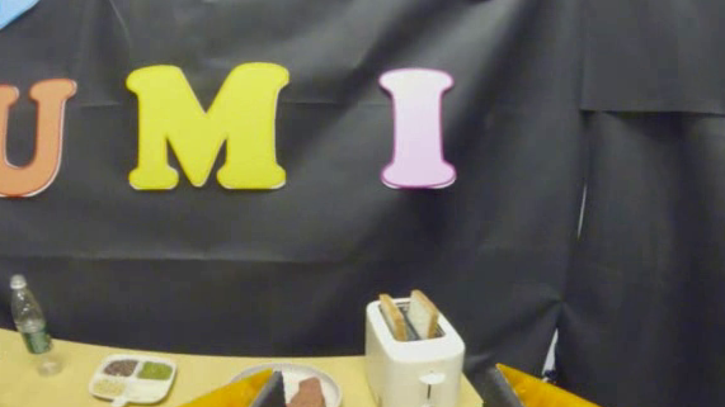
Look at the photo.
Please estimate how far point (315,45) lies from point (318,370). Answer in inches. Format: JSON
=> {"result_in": 29.7}
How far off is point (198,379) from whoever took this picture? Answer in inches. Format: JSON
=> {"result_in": 25.4}
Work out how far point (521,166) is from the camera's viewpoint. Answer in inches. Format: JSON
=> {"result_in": 37.1}
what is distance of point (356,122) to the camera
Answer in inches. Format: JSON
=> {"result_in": 34.6}
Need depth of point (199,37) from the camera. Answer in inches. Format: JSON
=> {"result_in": 30.6}
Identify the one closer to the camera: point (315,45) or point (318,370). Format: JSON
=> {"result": "point (318,370)"}
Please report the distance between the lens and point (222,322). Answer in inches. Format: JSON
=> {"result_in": 33.8}
